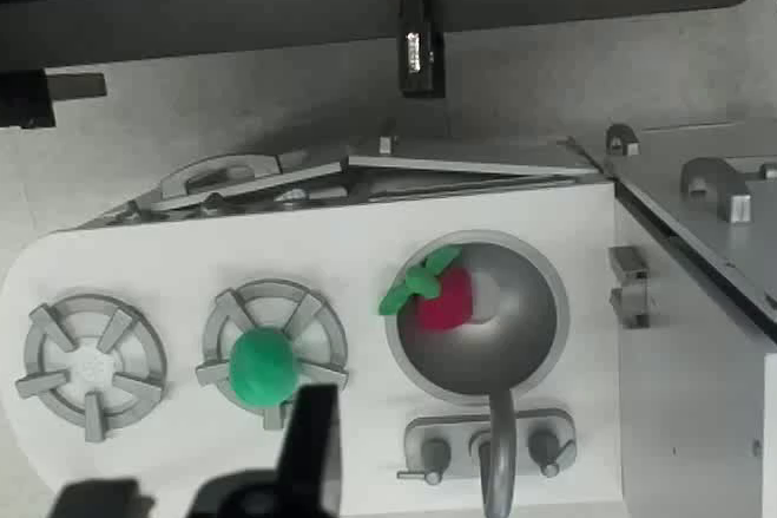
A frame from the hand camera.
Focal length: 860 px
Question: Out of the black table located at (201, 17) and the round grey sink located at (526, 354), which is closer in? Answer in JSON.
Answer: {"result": "black table"}

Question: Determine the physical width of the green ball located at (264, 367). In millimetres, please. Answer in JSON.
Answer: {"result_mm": 61}

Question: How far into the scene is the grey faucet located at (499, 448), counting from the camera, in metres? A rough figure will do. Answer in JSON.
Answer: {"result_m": 0.63}

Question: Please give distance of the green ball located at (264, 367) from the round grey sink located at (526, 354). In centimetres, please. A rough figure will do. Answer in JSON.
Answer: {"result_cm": 23}

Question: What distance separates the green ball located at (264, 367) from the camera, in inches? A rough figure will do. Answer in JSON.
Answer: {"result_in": 28}

